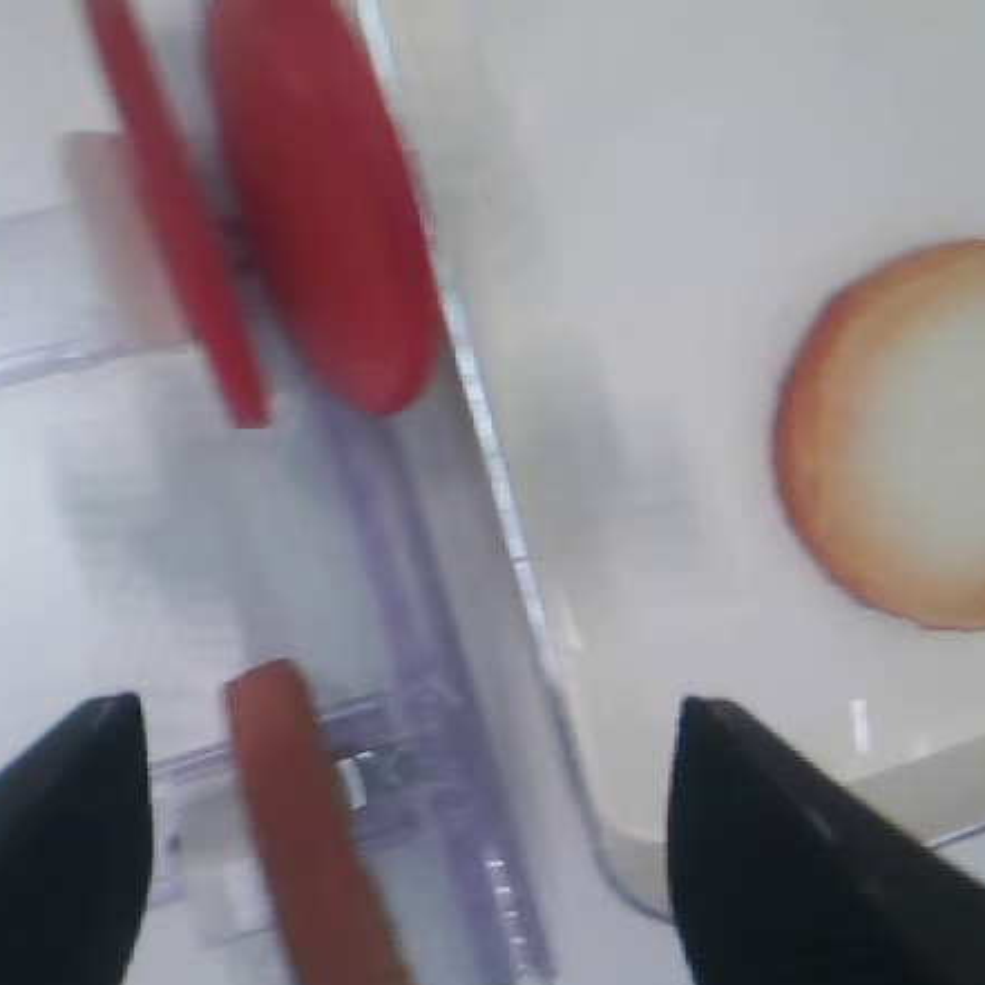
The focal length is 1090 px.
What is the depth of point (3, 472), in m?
0.244
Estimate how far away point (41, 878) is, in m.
0.088
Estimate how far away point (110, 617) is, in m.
0.253
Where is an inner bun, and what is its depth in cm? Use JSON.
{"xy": [945, 425], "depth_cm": 28.6}
